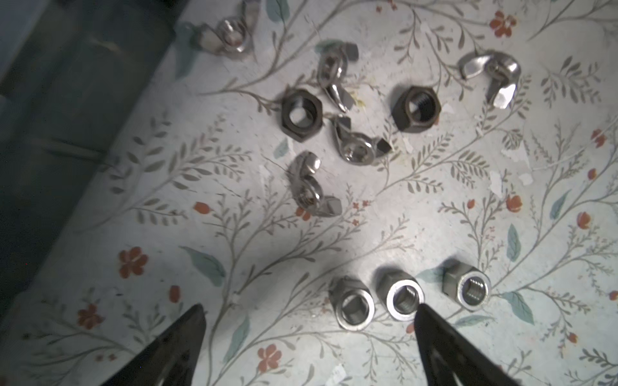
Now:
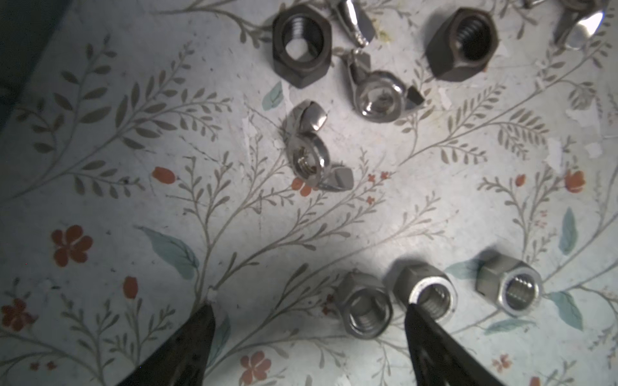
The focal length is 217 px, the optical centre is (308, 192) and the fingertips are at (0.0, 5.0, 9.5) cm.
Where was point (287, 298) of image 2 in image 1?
[294, 300]
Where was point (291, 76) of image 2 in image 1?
[294, 135]
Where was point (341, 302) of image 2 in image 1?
[336, 303]
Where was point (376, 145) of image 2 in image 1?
[358, 181]
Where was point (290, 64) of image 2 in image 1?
[293, 129]
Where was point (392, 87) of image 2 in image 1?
[365, 144]
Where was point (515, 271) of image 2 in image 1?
[468, 274]
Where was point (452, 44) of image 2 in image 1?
[407, 111]
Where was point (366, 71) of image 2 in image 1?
[347, 131]
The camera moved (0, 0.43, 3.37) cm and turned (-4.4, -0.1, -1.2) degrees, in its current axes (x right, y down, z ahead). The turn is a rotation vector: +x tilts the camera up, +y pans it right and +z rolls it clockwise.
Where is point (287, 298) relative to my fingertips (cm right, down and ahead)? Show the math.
Same point in image 1: (294, 300)
Lens distortion: small, but non-square pixels can throw off triangulation
Depth by eye ≈ 10.2 cm
Right of the camera ≈ -1.0 cm
Down from the camera ≈ 4.7 cm
From the fingertips = (right, down, depth) − fingertips = (-1.0, 4.7, 10.2) − (0.0, 5.0, 9.5) = (-1.0, -0.3, 0.7) cm
Would closing now pinch that exact spot? maybe
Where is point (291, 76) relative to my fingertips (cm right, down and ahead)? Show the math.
Same point in image 1: (294, 135)
Lens distortion: small
With the camera's turn undone = (294, 135) rotated by (4.4, 0.1, 1.2) degrees = (295, 117)
Shift in y = 117 − 76 = 41 px
Pixels from centre = 117 − 192 = -75 px
Depth = (focal length × move down − pixels from centre × move ahead) / shift = (217 × 0.43 − (-75) × 3.37) / 41 = (93.31 − (-252.75)) / 41 = 346.06 / 41 = 8.4 cm
Right of the camera ≈ -0.7 cm
Down from the camera ≈ -4.3 cm
From the fingertips = (right, down, depth) − fingertips = (-0.7, -4.3, 8.4) − (0.0, 5.0, 9.5) = (-0.7, -9.3, -1.1) cm
Would closing now pinch that exact spot? no
